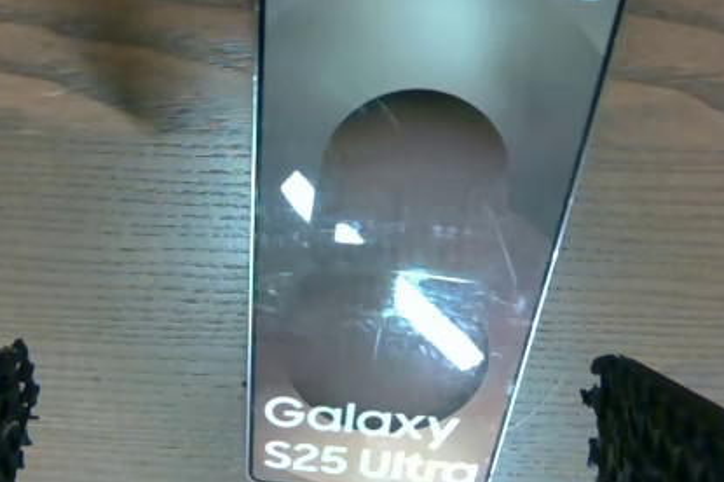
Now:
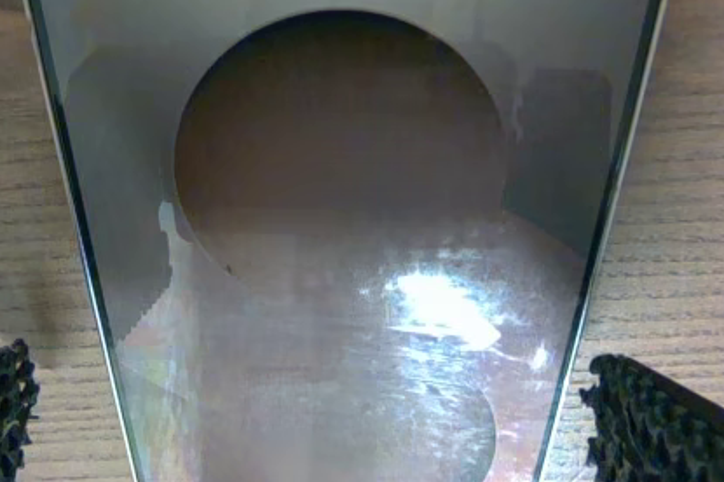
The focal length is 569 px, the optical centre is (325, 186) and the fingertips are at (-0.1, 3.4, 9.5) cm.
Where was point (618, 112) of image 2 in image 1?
[575, 157]
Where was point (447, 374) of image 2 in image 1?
[462, 310]
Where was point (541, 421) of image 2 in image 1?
[518, 347]
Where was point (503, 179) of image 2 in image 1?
[505, 191]
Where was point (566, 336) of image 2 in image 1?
[537, 291]
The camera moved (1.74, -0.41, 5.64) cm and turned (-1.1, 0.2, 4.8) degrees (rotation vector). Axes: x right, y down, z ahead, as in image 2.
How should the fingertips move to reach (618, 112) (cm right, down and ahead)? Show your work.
Match in image 1: (575, 157)
Lens distortion: small
Without the rotation = (575, 157) rotated by (1.1, -0.2, -4.8) degrees = (569, 125)
Shift in x = 569 - 618 = -49 px
Pixels from centre = 569 - 325 = 244 px
Depth = (focal length * move right - pixels from centre * move ahead) / shift = (569 * 1.74 - 244 * 5.64) / (-49) = (990.06 - 1376.16) / (-49) = -386.1 / (-49) = 7.9 cm
Right of the camera = (x - centre x) * depth / focal length = (618 - 325) * 7.9 / 569 = 4.1 cm
Down from the camera = (y - centre y) * depth / focal length = (112 - 186) * 7.9 / 569 = -1.0 cm
Offset = (right, down, depth) - fingertips = (4.1, -1.0, 7.9) - (-0.1, 3.4, 9.5) = (4.2, -4.4, -1.6) cm
Between the fingers? no
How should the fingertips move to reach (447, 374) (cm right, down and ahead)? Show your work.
Match in image 1: (462, 310)
Lens distortion: small
Without the rotation = (462, 310) rotated by (1.1, -0.2, -4.8) degrees = (469, 287)
Shift in y = 287 - 374 = -87 px
Pixels from centre = 287 - 186 = 101 px
Depth = (focal length * move down - pixels from centre * move ahead) / shift = (569 * (-0.41) - 101 * 5.64) / (-87) = (-233.29 - 569.64) / (-87) = -802.93 / (-87) = 9.2 cm
Right of the camera = (x - centre x) * depth / focal length = (447 - 325) * 9.2 / 569 = 2.0 cm
Down from the camera = (y - centre y) * depth / focal length = (374 - 186) * 9.2 / 569 = 3.0 cm
Offset = (right, down, depth) - fingertips = (2.0, 3.0, 9.2) - (-0.1, 3.4, 9.5) = (2.1, -0.4, -0.3) cm
Between the fingers? maybe
